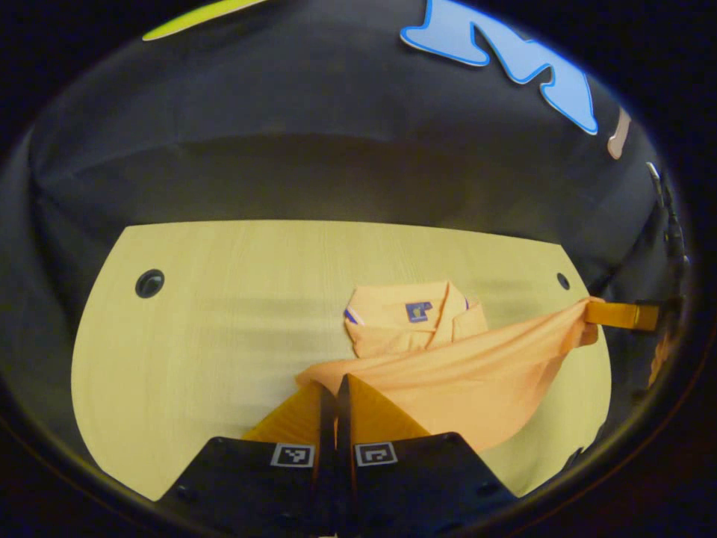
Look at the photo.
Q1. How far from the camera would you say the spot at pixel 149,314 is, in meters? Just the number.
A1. 0.307

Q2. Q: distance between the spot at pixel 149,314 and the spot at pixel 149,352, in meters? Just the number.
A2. 0.084

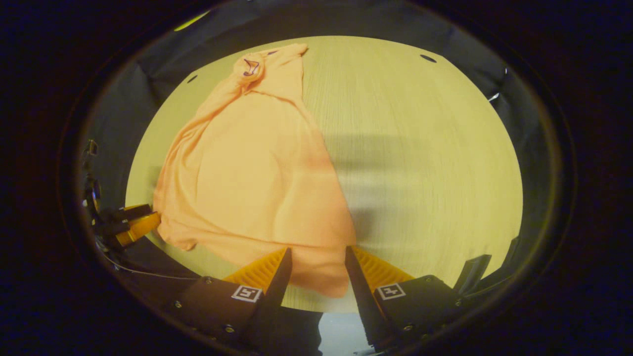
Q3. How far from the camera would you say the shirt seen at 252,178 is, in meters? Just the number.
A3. 0.162

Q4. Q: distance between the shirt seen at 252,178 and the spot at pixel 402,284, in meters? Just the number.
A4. 0.171

